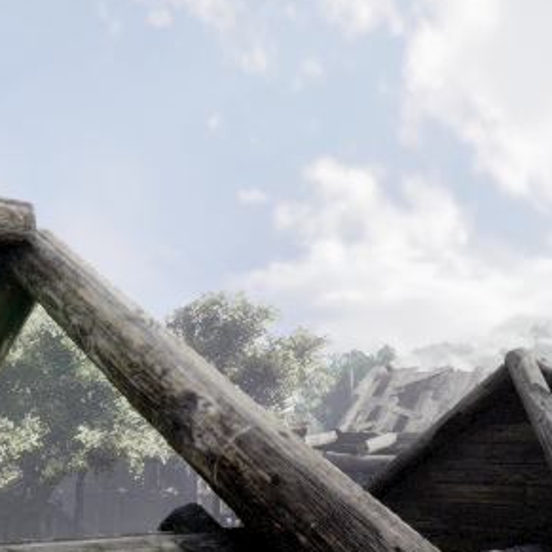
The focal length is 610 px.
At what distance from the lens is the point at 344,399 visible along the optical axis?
42.1m

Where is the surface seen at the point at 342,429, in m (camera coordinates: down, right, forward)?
(5.80, 2.32, 22.51)

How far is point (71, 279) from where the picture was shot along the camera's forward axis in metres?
3.75

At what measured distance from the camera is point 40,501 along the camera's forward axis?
69.4 ft

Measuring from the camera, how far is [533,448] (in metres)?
10.8

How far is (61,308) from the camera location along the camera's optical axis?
3612 mm

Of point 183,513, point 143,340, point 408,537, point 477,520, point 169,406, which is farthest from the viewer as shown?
point 477,520

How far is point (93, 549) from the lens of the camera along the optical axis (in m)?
1.99

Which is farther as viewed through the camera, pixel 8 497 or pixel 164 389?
pixel 8 497

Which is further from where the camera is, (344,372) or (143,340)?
(344,372)

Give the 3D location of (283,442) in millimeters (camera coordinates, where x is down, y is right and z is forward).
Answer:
(700, 19, 2476)

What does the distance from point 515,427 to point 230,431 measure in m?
9.76

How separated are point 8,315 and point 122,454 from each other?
17337 millimetres

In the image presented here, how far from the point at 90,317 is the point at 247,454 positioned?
1463 millimetres

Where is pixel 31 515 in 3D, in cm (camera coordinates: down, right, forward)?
(1134, -1158, 2660)

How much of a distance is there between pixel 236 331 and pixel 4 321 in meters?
24.5

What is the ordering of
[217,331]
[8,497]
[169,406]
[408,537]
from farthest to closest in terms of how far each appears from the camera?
[217,331], [8,497], [169,406], [408,537]

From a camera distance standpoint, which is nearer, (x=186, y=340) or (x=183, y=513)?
(x=183, y=513)

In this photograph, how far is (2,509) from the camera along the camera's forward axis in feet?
83.8

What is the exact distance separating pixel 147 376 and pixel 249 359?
76.6 feet

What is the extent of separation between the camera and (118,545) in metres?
2.07

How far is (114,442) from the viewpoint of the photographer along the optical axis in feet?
65.3

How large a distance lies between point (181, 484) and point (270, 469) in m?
35.8
